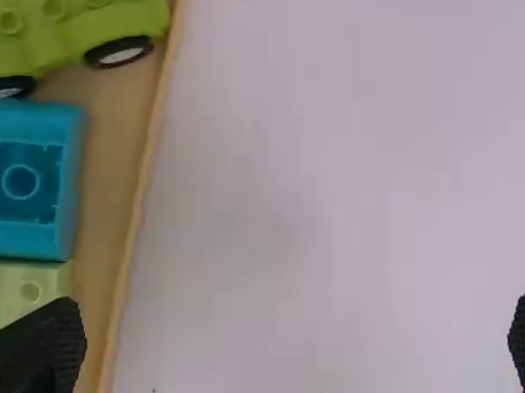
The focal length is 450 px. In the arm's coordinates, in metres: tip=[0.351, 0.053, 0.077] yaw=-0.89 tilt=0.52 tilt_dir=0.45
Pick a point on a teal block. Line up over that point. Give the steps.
Teal block: at (21, 179)
Going straight down, the gripper lands at: (267, 246)
Offset right in the picture ~ -0.092 m
Offset up in the picture ~ 0.031 m
Picture right, in the arm's axes = (cos(yaw), sin(yaw)) = (cos(-0.89), sin(-0.89)) = (0.629, -0.777)
Picture up, in the arm's axes = (-sin(yaw), cos(yaw)) = (0.777, 0.629)
Move = offset right * picture right + offset up * picture up = -0.092 * (0.629, -0.777) + 0.031 * (0.777, 0.629) = (-0.034, 0.091) m
Goal = tip + move = (0.351, 0.053) + (-0.034, 0.091) = (0.317, 0.144) m
Distance to move = sqrt((-0.034)**2 + 0.091**2) = 0.097 m
Already lined up (within 0.02 m)? 0.097 >= 0.02, so no
